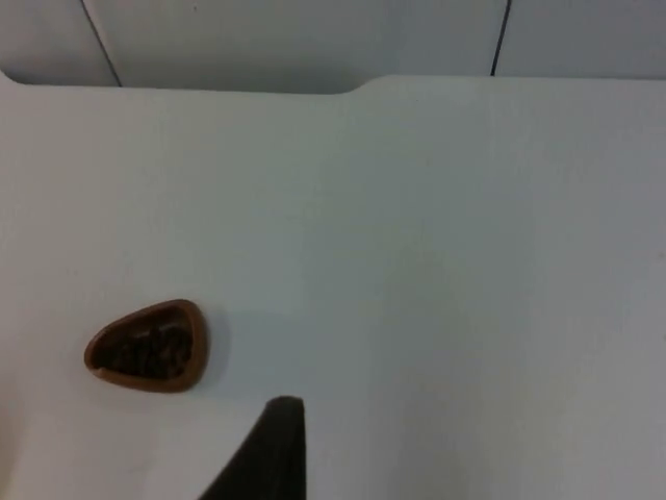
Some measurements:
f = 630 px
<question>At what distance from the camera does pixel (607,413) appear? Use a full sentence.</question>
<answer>Pixel (607,413) has a depth from the camera of 47.4 centimetres.</answer>
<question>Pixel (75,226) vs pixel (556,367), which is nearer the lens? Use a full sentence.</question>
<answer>Of pixel (75,226) and pixel (556,367), the camera is closer to pixel (556,367).</answer>
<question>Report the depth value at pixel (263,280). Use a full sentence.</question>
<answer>Pixel (263,280) appears at a camera distance of 54.2 centimetres.</answer>
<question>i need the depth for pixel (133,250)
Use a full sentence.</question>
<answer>The range from the camera to pixel (133,250) is 56.3 centimetres.</answer>
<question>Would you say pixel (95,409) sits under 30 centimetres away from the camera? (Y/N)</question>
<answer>N</answer>
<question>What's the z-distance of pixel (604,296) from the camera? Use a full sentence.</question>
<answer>The distance from the camera to pixel (604,296) is 51.8 centimetres.</answer>
